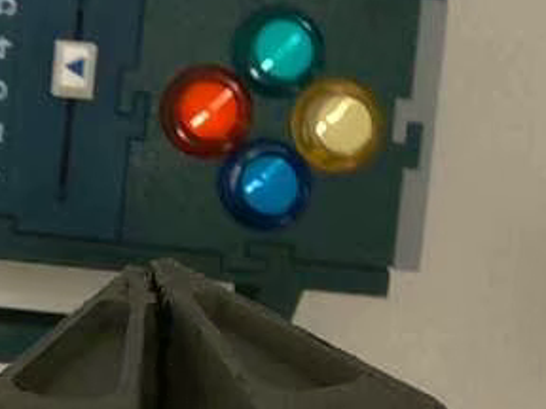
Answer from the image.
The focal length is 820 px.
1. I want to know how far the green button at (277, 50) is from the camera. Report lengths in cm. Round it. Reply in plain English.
In camera coordinates, the green button at (277, 50) has a depth of 29 cm.
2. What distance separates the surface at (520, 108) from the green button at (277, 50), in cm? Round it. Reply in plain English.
A straight line from the surface at (520, 108) to the green button at (277, 50) would be 17 cm long.
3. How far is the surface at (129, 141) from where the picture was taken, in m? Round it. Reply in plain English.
In this image, the depth of the surface at (129, 141) is roughly 0.29 m.
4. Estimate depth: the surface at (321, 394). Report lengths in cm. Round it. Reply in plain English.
Looking through the camera, the surface at (321, 394) is about 9 cm away.
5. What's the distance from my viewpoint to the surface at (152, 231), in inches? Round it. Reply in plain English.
In camera coordinates, the surface at (152, 231) has a depth of 11 in.
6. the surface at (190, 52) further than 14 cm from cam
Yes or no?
yes
